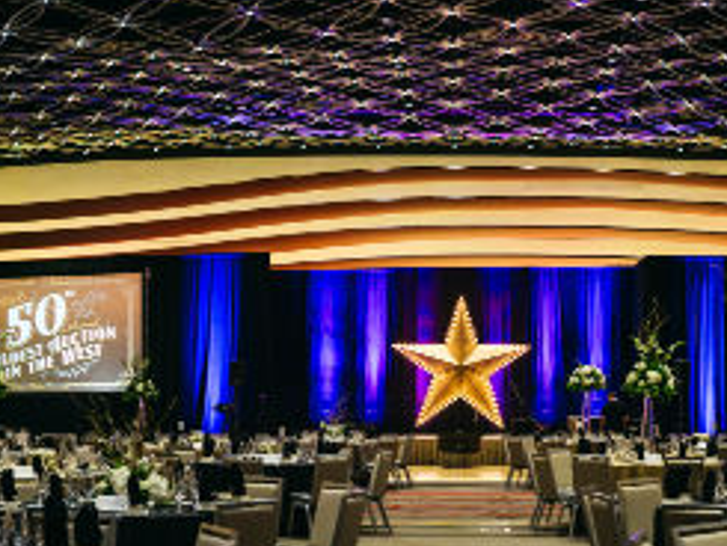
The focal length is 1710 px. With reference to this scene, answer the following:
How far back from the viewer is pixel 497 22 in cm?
1636

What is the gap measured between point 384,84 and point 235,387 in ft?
17.6

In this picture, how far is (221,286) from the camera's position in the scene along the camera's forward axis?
23.1 meters

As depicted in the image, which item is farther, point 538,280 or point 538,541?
point 538,280

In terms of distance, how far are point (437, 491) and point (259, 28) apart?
5816mm

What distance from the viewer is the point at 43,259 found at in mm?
24382

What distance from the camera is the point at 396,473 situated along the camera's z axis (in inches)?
823

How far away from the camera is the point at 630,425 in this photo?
864 inches

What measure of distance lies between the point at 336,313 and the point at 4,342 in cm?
462

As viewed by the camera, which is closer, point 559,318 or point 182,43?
point 182,43

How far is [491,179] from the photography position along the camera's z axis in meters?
23.4

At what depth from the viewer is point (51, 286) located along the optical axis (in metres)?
24.4

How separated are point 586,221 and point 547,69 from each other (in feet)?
17.7

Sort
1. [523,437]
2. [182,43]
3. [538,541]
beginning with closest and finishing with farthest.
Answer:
[538,541], [182,43], [523,437]

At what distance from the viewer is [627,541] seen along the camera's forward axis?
760 cm

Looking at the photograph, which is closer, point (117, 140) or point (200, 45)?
point (200, 45)

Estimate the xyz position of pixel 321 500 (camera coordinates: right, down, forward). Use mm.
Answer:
(-201, 1127, 8448)

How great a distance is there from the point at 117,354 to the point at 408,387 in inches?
160

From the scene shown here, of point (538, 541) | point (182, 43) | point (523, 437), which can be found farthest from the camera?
point (523, 437)

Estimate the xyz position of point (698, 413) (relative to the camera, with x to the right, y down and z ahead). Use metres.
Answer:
(4.50, 1.89, 22.62)

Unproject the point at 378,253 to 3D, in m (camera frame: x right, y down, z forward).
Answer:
(0.22, -0.26, 23.65)

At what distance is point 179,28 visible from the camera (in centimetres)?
1651

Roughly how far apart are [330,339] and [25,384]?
456cm
